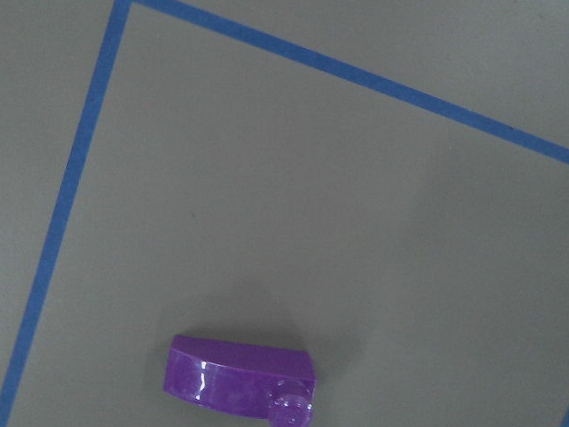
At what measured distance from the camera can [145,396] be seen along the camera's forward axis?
28.8 cm

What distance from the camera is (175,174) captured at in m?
0.268

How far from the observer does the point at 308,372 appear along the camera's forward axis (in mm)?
262

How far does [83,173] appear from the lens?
263 millimetres

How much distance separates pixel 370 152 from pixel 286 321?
12.7cm

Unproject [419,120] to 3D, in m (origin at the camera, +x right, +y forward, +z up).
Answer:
(0.089, 0.276, 0.061)

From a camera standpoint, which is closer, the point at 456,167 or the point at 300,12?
the point at 300,12

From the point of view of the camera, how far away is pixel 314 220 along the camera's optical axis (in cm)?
28.0

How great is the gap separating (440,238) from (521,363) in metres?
0.117

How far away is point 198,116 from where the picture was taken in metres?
0.264

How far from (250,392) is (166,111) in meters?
0.178

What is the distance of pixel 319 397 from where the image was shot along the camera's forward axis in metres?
0.299

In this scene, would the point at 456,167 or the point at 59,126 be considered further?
the point at 456,167

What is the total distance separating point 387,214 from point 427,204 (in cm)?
2.9

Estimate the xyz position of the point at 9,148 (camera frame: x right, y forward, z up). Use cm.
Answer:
(-16.7, 25.7, 3.9)

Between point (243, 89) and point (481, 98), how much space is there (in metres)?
0.156

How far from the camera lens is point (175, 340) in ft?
0.906

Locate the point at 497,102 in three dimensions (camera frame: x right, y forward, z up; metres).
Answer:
(0.141, 0.279, 0.074)

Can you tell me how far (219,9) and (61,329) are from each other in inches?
8.90

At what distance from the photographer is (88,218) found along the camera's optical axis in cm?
26.7
